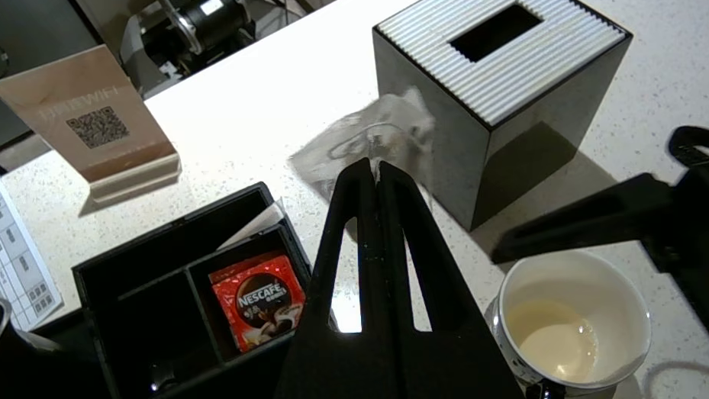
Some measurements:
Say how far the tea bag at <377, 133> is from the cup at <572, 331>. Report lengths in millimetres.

319

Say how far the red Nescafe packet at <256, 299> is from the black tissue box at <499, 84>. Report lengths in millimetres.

242

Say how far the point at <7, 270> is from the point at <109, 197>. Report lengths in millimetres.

121

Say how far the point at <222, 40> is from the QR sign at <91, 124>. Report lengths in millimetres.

920

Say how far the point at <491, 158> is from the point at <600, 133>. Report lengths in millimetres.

212

